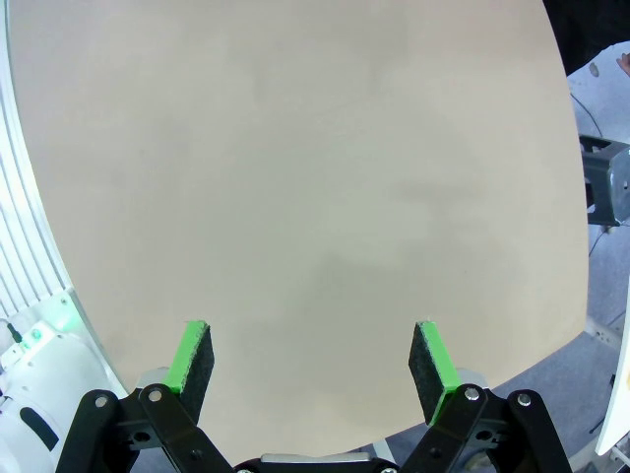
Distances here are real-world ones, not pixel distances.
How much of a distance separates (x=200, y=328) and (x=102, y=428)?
0.054 metres

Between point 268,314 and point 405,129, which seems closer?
point 405,129

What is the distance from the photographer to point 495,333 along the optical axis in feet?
1.241

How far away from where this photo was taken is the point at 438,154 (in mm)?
318

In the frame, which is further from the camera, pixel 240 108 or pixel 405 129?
pixel 405 129

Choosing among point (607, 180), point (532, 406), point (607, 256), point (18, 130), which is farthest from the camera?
point (607, 256)

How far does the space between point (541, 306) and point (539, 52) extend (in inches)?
12.22

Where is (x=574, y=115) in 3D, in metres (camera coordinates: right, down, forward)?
(0.317, -0.157, 0.334)

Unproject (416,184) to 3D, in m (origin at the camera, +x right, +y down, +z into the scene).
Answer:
(0.095, -0.055, 0.321)

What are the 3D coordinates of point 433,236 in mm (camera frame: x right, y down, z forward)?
(116, -7, 336)

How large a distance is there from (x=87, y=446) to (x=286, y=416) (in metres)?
0.327

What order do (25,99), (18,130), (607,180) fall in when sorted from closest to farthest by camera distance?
(25,99), (18,130), (607,180)

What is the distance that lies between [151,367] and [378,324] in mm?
238

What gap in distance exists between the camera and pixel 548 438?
69mm

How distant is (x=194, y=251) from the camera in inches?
12.00

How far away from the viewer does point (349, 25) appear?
0.912 ft

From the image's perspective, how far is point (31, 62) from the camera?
235 millimetres

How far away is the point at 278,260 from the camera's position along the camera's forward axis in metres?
0.318

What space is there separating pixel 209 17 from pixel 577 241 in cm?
48.9

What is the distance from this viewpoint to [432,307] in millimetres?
354

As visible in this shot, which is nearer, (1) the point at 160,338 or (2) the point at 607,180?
(1) the point at 160,338

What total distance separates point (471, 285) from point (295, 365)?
20.3cm

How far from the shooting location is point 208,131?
283 mm
